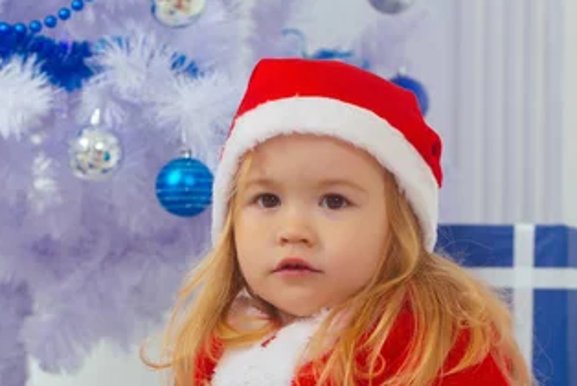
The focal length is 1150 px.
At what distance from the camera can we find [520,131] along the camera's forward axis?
2064 millimetres

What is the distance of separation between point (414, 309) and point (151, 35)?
0.67 m

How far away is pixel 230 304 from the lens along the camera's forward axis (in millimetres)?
1118

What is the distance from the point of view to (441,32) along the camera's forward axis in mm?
2226

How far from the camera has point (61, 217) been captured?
1637mm

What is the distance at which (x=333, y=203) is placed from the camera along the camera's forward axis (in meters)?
1.01

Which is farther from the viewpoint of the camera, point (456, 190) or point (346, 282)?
point (456, 190)

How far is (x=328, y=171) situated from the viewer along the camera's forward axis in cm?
100

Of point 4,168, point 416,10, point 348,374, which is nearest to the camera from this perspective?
point 348,374

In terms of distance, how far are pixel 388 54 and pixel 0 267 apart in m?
0.67

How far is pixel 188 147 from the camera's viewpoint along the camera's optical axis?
1.53 meters

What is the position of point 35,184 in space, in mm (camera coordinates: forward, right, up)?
(1659, -363, 12)

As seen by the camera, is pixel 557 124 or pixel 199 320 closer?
pixel 199 320

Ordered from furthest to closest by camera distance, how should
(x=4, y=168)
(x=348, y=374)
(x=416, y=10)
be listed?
(x=416, y=10) → (x=4, y=168) → (x=348, y=374)

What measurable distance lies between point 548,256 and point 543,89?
20.5 inches

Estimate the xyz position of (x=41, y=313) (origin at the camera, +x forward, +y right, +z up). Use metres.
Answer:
(1.67, -0.36, -0.17)

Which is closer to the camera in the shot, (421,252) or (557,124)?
(421,252)

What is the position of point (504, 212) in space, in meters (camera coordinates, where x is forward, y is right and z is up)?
(2.07, 0.39, -0.03)

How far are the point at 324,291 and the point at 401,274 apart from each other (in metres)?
0.07

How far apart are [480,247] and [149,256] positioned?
1.56 feet

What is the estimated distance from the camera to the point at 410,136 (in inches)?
41.6

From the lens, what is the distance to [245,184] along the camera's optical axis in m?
1.05

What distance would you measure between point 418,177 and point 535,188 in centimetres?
105
